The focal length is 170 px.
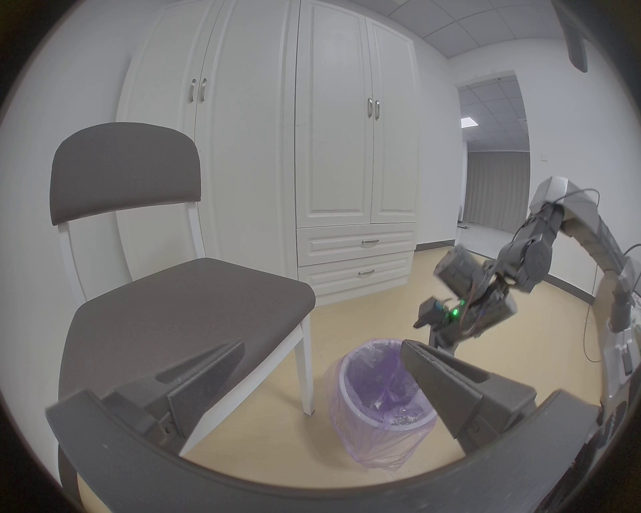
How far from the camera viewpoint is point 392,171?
0.839 meters

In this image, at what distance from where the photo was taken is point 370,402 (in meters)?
0.337

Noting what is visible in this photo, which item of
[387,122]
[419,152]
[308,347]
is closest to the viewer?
[308,347]

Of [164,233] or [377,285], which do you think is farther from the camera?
[377,285]

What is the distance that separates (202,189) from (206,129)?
0.238 m

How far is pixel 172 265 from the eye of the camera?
595 millimetres

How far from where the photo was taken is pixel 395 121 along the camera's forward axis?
744 mm

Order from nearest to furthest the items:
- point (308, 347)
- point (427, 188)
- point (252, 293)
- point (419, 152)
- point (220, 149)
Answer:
point (252, 293)
point (308, 347)
point (220, 149)
point (419, 152)
point (427, 188)

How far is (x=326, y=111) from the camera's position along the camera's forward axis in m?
0.624

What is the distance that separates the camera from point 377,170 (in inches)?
31.74

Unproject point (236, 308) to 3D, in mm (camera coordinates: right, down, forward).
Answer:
(-114, 69, 217)

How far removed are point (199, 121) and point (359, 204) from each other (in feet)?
2.612

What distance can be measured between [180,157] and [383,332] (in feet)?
3.220

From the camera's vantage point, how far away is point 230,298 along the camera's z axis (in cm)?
23.6

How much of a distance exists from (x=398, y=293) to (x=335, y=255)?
544 mm

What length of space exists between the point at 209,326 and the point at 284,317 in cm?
9.2

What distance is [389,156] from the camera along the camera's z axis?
80.3 centimetres

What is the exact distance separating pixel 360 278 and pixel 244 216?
69.6 cm

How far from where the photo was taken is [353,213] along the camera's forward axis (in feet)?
2.733

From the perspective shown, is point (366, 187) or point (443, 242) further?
point (443, 242)

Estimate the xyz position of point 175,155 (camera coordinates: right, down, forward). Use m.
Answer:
(-0.363, -0.257, 0.315)

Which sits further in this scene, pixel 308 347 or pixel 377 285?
pixel 377 285

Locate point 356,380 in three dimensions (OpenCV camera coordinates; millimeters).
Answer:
(86, 293, 352)
